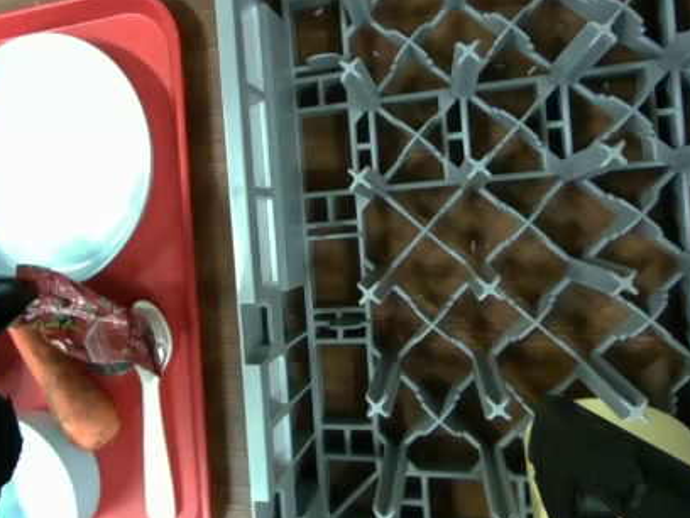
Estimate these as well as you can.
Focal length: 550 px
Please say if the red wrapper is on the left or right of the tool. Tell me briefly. That's left.
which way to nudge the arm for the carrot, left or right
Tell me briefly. I'm going with left.
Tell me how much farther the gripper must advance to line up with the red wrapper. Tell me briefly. About 22.1 cm along the axis.
